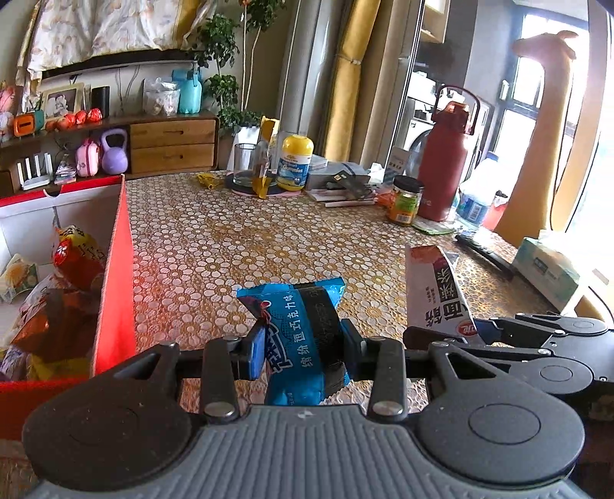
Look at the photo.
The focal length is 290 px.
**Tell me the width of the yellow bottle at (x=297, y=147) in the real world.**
approximately 5.8 centimeters

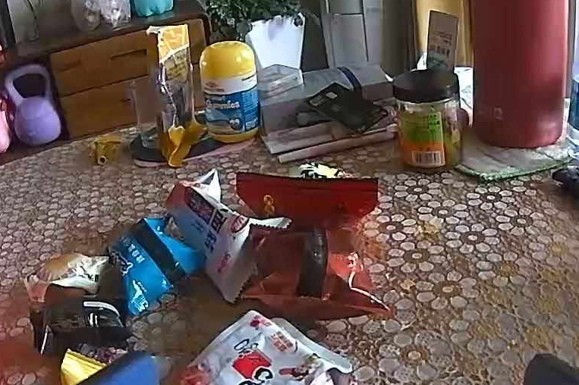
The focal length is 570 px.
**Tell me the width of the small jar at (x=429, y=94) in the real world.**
approximately 5.7 centimeters

